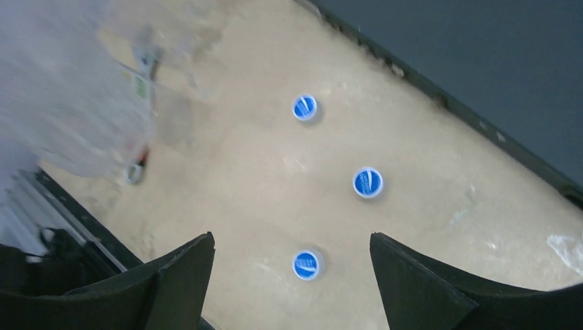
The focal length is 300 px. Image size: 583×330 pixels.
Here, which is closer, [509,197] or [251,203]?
[509,197]

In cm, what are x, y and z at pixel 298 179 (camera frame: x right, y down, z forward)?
(0.2, 1.2, 33.5)

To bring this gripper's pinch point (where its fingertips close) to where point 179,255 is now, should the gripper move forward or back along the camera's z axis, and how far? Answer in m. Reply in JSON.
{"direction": "back", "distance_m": 0.041}

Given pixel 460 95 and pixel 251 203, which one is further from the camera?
pixel 251 203

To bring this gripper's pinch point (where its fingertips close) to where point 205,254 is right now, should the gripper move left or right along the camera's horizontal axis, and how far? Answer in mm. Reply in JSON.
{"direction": "left", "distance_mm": 37}

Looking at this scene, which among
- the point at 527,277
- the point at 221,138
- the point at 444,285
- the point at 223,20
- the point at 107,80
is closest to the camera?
the point at 444,285

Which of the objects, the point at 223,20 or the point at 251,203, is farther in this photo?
the point at 223,20

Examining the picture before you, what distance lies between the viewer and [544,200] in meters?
0.241

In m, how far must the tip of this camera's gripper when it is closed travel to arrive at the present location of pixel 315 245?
0.175

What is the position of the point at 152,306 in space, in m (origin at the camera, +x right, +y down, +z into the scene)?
(-0.039, 0.037, 0.080)

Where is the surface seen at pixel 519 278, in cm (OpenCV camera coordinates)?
(18.0, 8.9, 23.8)

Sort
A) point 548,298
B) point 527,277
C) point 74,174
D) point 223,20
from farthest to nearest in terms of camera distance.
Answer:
1. point 74,174
2. point 223,20
3. point 527,277
4. point 548,298

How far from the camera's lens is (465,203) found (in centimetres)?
26.3

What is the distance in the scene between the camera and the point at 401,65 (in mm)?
274

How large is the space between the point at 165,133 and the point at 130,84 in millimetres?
113

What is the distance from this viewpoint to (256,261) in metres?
0.339

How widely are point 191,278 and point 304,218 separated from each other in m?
0.220

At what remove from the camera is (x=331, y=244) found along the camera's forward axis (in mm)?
307

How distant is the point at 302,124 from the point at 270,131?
43 mm

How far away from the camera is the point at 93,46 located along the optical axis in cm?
30.5

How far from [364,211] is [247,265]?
0.148 meters

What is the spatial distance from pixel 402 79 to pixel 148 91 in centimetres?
29.0

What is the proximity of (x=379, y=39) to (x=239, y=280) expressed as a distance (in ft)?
0.970

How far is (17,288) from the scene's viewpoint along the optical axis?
1.141 ft

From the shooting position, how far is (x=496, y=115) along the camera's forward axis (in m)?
0.228

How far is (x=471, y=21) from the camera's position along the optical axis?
24.7cm

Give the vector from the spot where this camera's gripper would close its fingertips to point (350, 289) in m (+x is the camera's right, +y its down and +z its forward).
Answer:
(0.055, 0.082, 0.145)
